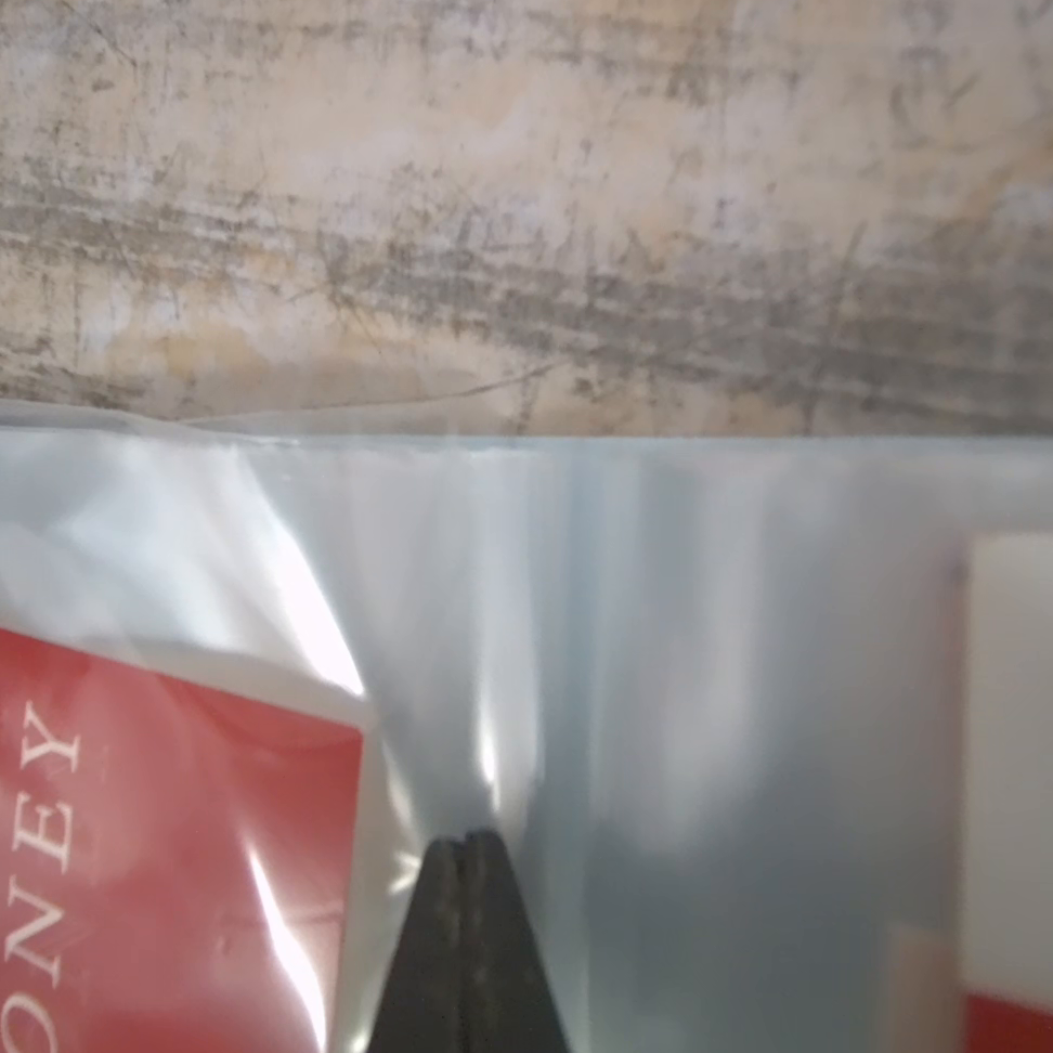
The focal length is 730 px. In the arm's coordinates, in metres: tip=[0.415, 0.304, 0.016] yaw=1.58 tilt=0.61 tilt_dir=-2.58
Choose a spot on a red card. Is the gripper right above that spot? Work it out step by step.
Red card: pixel (48, 840)
Going straight down, the gripper lands at: (483, 865)
Error right in the picture ≈ -0.064 m
Error up in the picture ≈ 0.001 m
Picture right, in the arm's axes = (cos(yaw), sin(yaw)) = (cos(1.58), sin(1.58)) = (-0.009, 1.000)
Picture up, in the arm's axes = (-sin(yaw), cos(yaw)) = (-1.000, -0.009)
Move = error right * picture right + error up * picture up = -0.064 * (-0.009, 1.000) + 0.001 * (-1.000, -0.009) = (0.000, -0.064) m
Target = tip + move = (0.415, 0.304) + (0.000, -0.064) = (0.415, 0.240) m
Length of the move = sqrt(0.000^2 + (-0.064)^2) = 0.064 m
Lined up (within 0.02 m)? 0.064 >= 0.02, so no
